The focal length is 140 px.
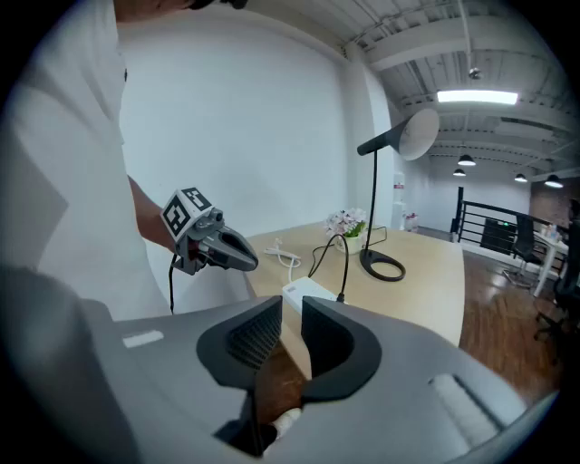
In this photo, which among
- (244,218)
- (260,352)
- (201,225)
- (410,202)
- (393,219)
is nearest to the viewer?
(260,352)

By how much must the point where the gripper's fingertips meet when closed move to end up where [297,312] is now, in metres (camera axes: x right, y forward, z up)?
(0.024, 0.200, -0.149)

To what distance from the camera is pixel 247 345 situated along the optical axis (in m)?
0.068

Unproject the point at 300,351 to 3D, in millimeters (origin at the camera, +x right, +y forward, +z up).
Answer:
(19, 212, -233)

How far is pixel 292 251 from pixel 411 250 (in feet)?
1.945

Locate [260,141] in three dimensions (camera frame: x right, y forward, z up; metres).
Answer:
(-0.192, 0.772, 0.563)

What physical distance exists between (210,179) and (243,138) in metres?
0.320

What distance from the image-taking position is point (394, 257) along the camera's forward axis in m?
0.502

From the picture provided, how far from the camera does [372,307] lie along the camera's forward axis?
0.291m

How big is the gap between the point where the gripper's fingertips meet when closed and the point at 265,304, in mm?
18

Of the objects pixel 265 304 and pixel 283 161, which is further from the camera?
pixel 283 161

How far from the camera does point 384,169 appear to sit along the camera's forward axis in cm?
125.2

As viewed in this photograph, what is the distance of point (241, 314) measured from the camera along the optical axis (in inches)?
2.92

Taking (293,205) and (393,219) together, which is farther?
(393,219)

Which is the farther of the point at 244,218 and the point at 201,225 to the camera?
the point at 244,218

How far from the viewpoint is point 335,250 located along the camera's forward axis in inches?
24.56

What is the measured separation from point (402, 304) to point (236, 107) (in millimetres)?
1186

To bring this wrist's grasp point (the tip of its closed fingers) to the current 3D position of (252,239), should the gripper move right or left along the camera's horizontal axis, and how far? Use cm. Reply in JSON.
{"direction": "left", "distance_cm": 23.1}

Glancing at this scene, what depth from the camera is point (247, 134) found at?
2.360 feet

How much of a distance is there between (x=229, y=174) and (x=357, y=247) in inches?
30.80

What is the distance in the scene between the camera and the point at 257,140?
76.3 centimetres

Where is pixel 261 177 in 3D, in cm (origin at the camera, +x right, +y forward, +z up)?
(-18.8, 83.6, 34.1)

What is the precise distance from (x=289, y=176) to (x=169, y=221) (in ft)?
2.799

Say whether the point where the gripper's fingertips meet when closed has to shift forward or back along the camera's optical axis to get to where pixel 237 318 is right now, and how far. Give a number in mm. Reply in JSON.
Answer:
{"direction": "back", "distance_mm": 37}

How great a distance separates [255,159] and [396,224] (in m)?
2.150

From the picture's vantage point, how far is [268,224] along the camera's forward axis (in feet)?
3.081

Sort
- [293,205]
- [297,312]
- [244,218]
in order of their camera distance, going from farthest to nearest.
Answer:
[293,205] > [244,218] > [297,312]
